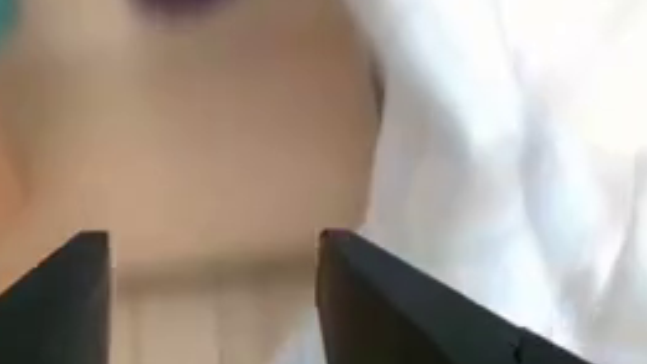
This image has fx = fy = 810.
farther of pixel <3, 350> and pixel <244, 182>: Pixel <244, 182>
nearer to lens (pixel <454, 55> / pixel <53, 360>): Pixel <53, 360>
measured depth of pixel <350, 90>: 0.38 m
